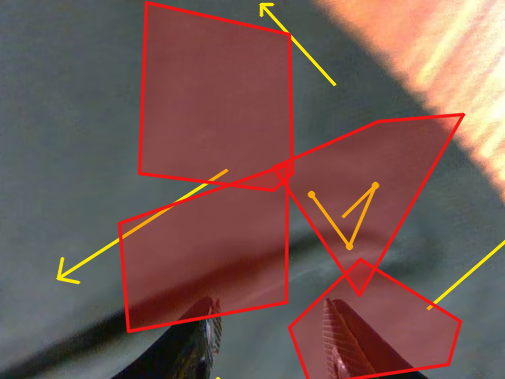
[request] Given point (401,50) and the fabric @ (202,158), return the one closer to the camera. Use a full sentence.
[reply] Between point (401,50) and the fabric @ (202,158), the one that comes first in depth is point (401,50).
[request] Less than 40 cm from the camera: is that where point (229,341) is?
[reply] Yes.
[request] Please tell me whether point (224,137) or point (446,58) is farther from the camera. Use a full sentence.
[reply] Of point (224,137) and point (446,58), the more remote from the camera is point (224,137).
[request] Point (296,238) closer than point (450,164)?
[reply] No.
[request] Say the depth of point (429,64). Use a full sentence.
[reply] From where the picture was taken, point (429,64) is about 11.1 cm away.
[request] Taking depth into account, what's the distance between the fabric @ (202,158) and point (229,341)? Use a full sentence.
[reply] The Euclidean distance from the fabric @ (202,158) to point (229,341) measures 10.0 cm.
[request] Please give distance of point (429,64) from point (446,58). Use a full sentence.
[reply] Going straight from point (429,64) to point (446,58) covers 0.5 cm.
